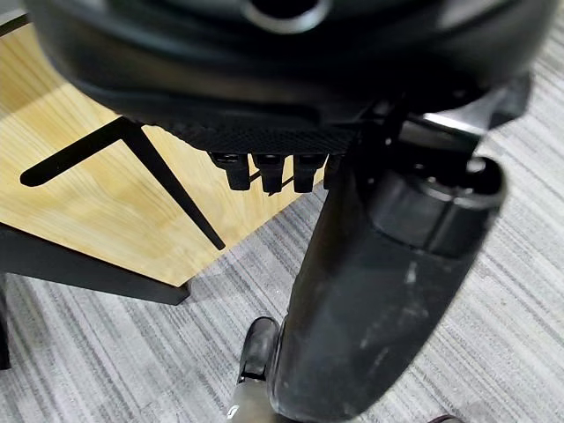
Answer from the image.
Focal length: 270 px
What is the depth value of the surface at (x=11, y=194), in centimetres? Answer in a sentence. -> It's about 17.2 cm away.
Which object lies further away from the lens, the surface at (x=226, y=198) or the surface at (x=143, y=376)? Answer in a sentence. -> The surface at (x=143, y=376) lies farther out.
What's the range from the camera to the surface at (x=19, y=388), in centimetres? Tell me briefly. -> 55.1 cm, roughly.
Tell me how far into the scene the surface at (x=530, y=168) sits, measured from the camera. (Unit: centimetres) Answer in a sentence. -> I'd say 74.7 cm.
Need to know the nearer one: the surface at (x=32, y=50) or the surface at (x=515, y=362). Answer in a sentence. -> The surface at (x=32, y=50) sits closer.
